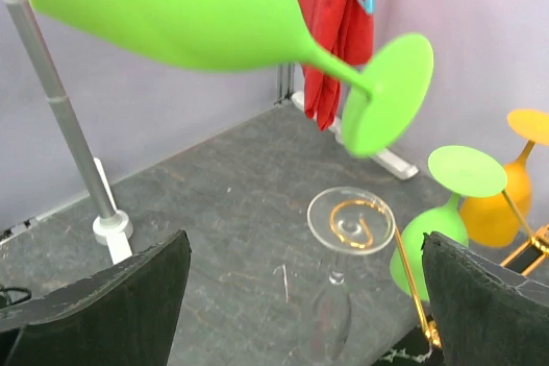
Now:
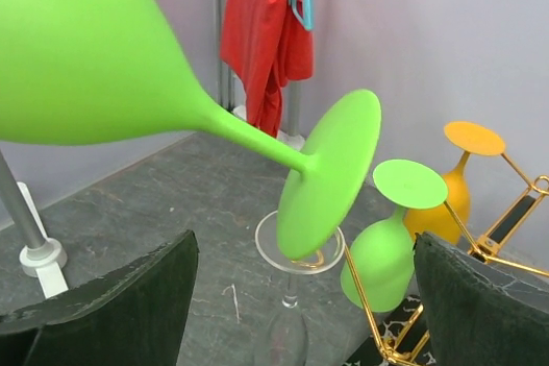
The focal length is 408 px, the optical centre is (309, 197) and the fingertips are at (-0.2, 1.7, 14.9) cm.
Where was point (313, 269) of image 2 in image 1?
[362, 249]
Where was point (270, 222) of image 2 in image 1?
[322, 201]
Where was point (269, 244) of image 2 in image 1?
[320, 222]
